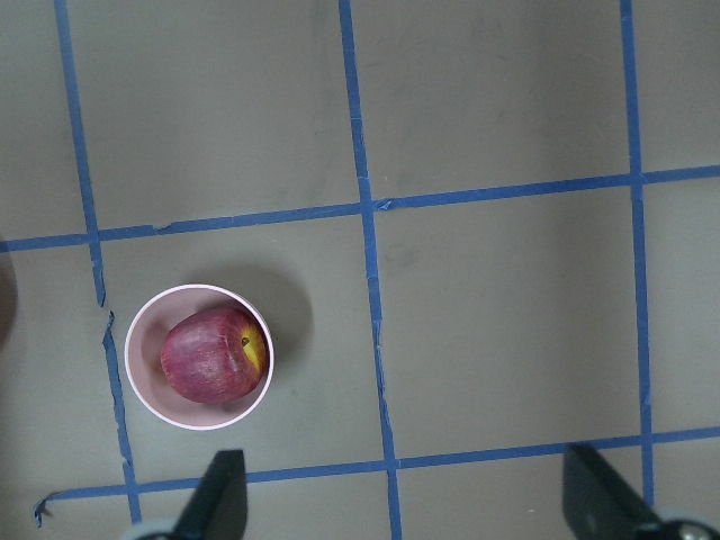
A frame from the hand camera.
What's the distance to point (x=698, y=132) from the camera position (mm)? Just the number. -> 449
Can you estimate how far point (x=203, y=33) is from point (x=137, y=359) (mm)? Just the number. -> 280
What's the camera's distance to point (x=127, y=77) (mm)? Just the number. -> 448
Along the viewing direction, how far away is point (x=137, y=359) (mm)? Just the number. -> 429
What is the distance between the camera and point (x=668, y=491) (mm)? Just the number. -> 487
How far away from the viewer does point (x=109, y=417) sit (mm)? Just the number. -> 484
